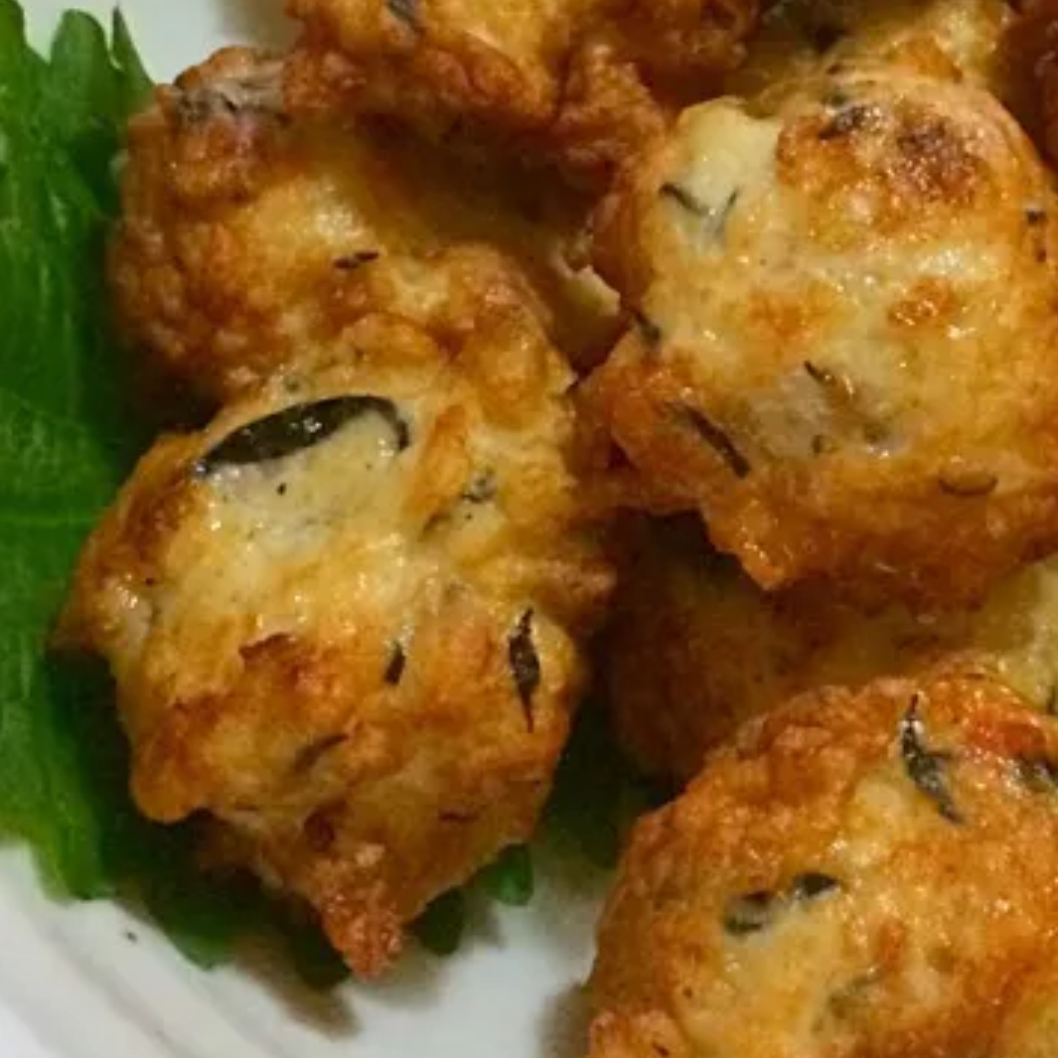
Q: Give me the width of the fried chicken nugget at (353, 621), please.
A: 3.7 cm
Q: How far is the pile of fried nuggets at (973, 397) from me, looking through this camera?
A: 30.7 cm
